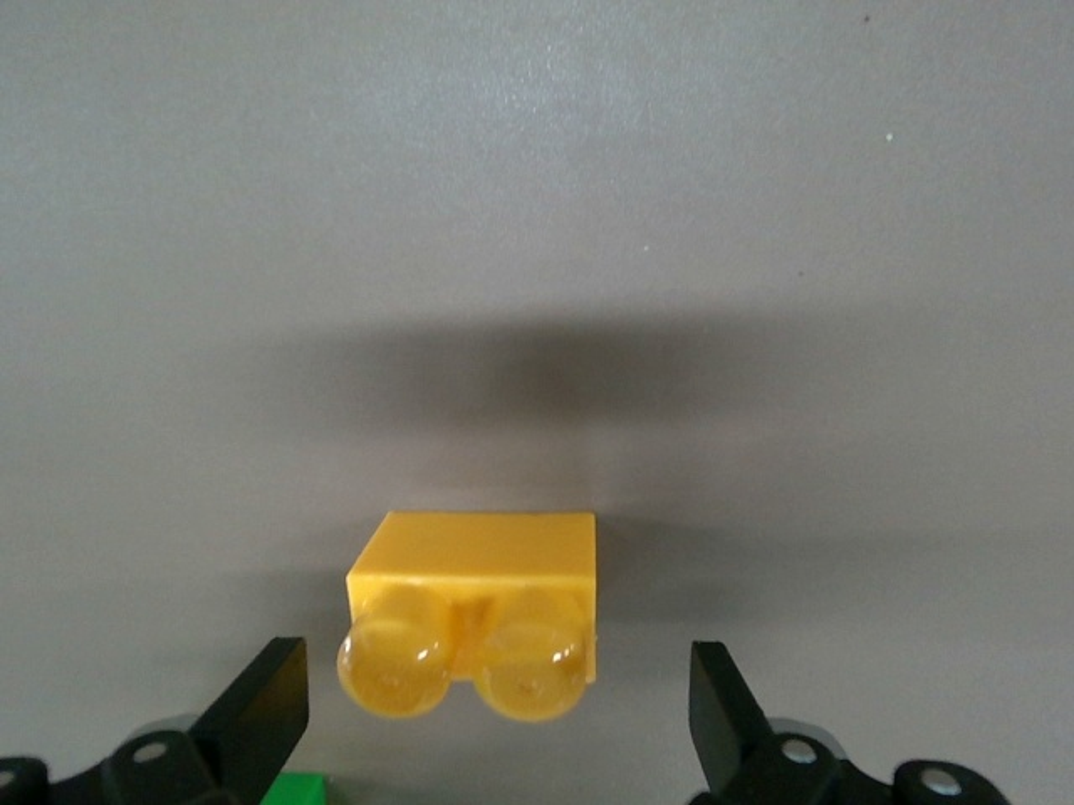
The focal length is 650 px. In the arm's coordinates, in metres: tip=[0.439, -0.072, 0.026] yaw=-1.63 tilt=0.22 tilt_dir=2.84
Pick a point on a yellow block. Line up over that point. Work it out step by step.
Yellow block: pixel (482, 596)
Where the gripper would land: (501, 655)
Error right in the image ≈ -0.004 m
Error up in the image ≈ 0.018 m
Image right, in the arm's axes = (cos(yaw), sin(yaw)) = (cos(-1.63), sin(-1.63)) = (-0.059, -0.998)
Image up, in the arm's axes = (-sin(yaw), cos(yaw)) = (0.998, -0.059)
Move = error right * image right + error up * image up = -0.004 * (-0.059, -0.998) + 0.018 * (0.998, -0.059) = (0.018, 0.003) m
Target = tip + move = (0.439, -0.072) + (0.018, 0.003) = (0.457, -0.069) m
Distance to move = sqrt(0.018^2 + 0.003^2) = 0.018 m
Lined up already (within 0.02 m)? 0.018 < 0.02, so yes
